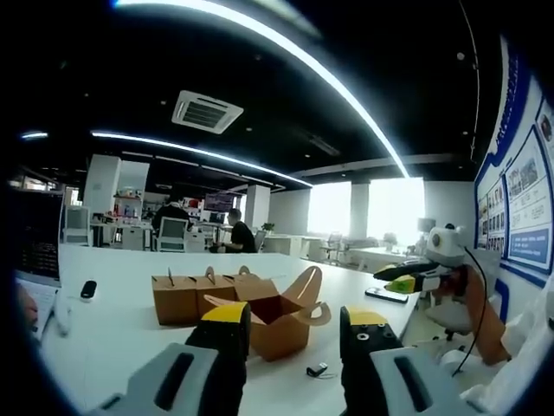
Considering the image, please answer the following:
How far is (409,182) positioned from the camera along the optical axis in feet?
12.21

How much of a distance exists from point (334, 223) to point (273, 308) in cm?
481.2

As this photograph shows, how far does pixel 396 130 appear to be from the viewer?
2.44m

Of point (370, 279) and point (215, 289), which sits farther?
point (370, 279)

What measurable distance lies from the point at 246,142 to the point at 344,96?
2433 millimetres

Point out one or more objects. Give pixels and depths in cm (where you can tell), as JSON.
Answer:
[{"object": "black mouse", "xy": [88, 289]}, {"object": "white table", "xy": [112, 330]}, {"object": "laptop", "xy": [34, 251]}, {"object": "brown paper box", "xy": [281, 321], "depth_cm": 25.0}, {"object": "phone", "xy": [386, 295]}]

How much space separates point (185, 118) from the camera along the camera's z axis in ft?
6.56

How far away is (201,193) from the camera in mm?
5708

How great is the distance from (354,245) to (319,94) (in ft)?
11.62

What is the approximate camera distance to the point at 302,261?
4.046ft

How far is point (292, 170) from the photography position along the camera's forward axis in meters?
5.08

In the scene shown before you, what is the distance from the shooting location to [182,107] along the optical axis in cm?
172.3

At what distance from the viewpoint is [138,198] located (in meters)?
2.71

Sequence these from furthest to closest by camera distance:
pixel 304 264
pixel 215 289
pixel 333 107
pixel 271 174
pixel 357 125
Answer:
pixel 271 174, pixel 357 125, pixel 333 107, pixel 304 264, pixel 215 289

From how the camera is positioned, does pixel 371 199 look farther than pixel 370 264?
Yes

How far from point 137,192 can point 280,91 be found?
325.1cm

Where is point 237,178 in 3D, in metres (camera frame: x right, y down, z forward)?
(-1.638, -1.355, 5.396)

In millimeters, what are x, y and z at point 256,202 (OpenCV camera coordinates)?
(-1002, -603, 5343)
